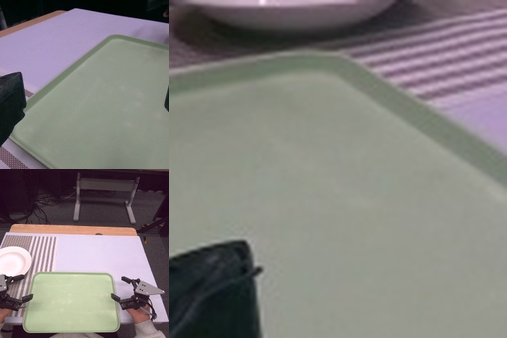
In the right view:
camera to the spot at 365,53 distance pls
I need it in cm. Maybe 48 cm.
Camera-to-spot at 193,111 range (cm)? That's 41 cm.
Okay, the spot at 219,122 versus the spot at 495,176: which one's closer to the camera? It looks like the spot at 495,176 is nearer.
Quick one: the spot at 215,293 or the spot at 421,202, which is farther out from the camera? The spot at 421,202 is more distant.
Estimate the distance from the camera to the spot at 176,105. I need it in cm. Approximately 42 cm.
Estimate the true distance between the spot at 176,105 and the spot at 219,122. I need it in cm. Estimated: 4 cm.
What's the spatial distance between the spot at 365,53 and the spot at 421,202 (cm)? The distance is about 21 cm.
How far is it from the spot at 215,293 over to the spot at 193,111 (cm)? Around 34 cm.
